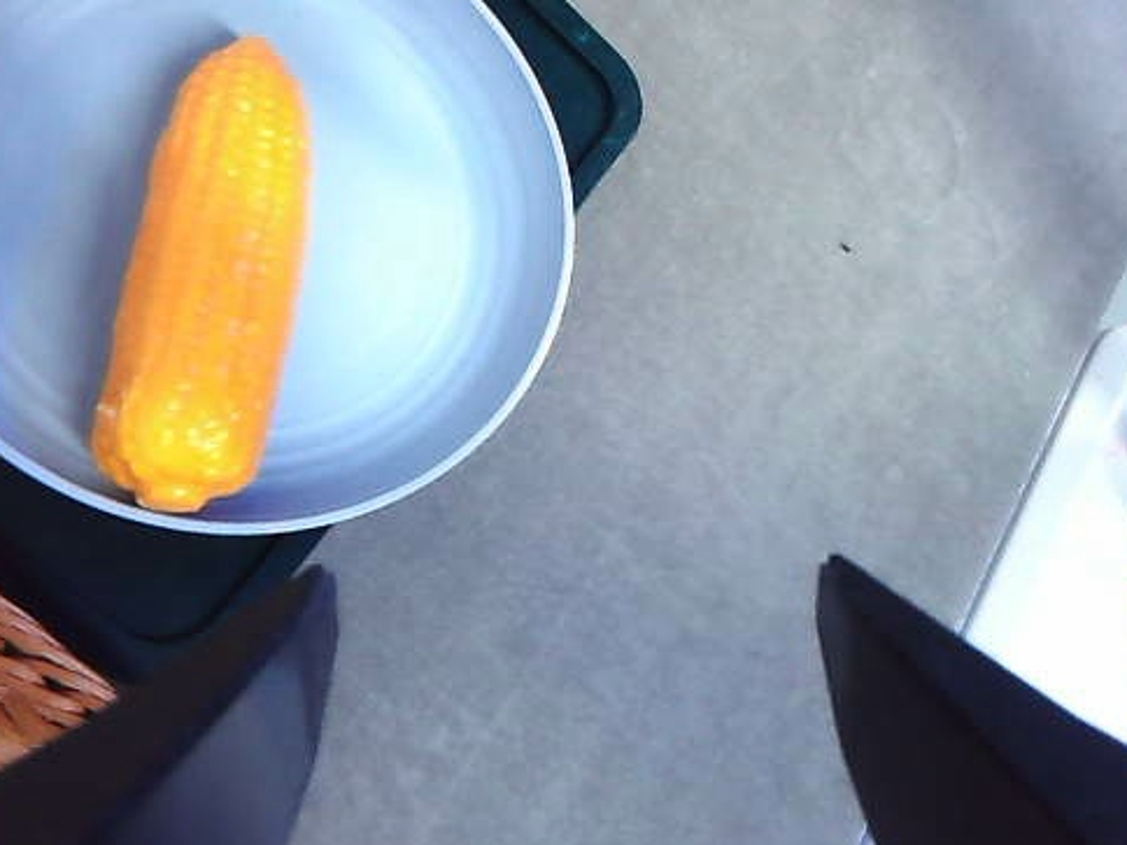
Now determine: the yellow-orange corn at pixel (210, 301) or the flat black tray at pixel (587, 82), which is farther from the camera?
The flat black tray sits farther back.
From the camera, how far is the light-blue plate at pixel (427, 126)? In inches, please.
The depth is 14.5 inches.
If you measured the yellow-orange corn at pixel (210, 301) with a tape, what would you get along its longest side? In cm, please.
It measures roughly 13.9 centimetres.
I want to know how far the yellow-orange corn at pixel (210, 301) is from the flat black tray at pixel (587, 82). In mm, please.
179 millimetres
